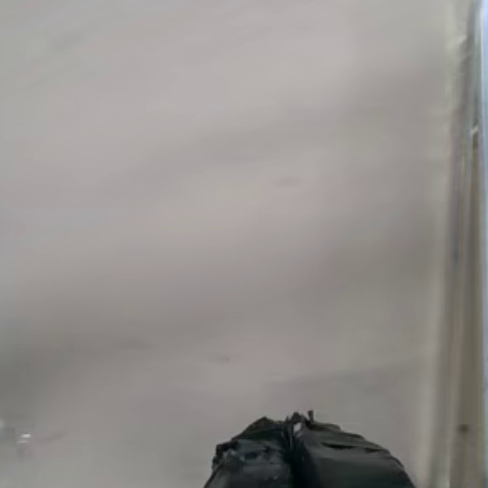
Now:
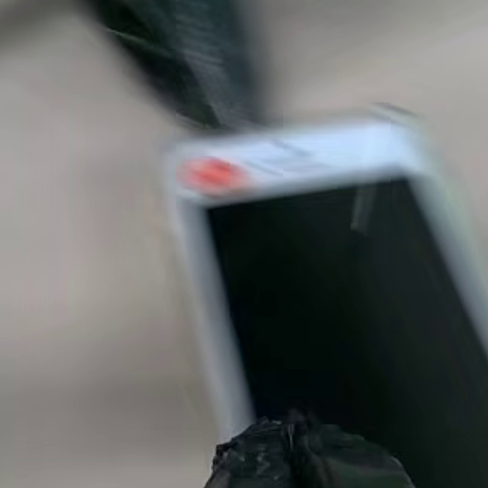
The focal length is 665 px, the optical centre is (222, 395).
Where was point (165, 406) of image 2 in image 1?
[455, 264]
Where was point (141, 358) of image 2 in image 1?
[421, 213]
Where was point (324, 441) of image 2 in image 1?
on the gripper
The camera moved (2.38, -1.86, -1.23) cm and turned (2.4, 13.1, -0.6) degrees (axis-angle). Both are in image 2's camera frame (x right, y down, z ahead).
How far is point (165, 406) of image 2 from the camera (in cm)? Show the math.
Match in image 1: (455, 264)
Lens distortion: small
Without the rotation = (455, 264) rotated by (-2.4, -13.1, 0.6) degrees = (294, 300)
Shift in x = 294 - 165 = 129 px
Pixels from centre = 294 - 222 = 72 px
Depth = (focal length · move right - pixels from centre · move ahead) / shift = (665 · 2.38 - 72 · (-1.23)) / 129 = (1582.7 - (-88.56)) / 129 = 1671.26 / 129 = 13.0 cm
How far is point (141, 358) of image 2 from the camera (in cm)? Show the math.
Match in image 1: (421, 213)
Lens distortion: small
Without the rotation = (421, 213) rotated by (-2.4, -13.1, 0.6) degrees = (264, 251)
Shift in x = 264 - 141 = 123 px
Pixels from centre = 264 - 222 = 42 px
Depth = (focal length · move right - pixels from centre · move ahead) / shift = (665 · 2.38 - 42 · (-1.23)) / 123 = (1582.7 - (-51.66)) / 123 = 1634.36 / 123 = 13.3 cm
